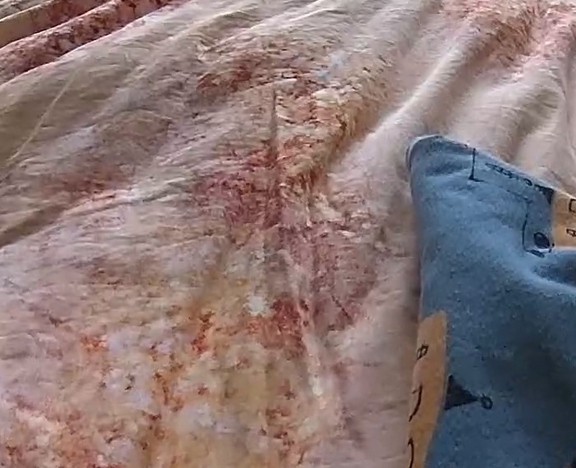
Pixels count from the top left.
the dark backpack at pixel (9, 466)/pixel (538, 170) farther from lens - Dark backpack not found.
sensor-to-pixel (446, 110) distance - 30.7 centimeters.
farther item, the pink floral duvet at pixel (122, 250) vs pixel (535, 89) - Pixel (535, 89).
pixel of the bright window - No bright window in this image.
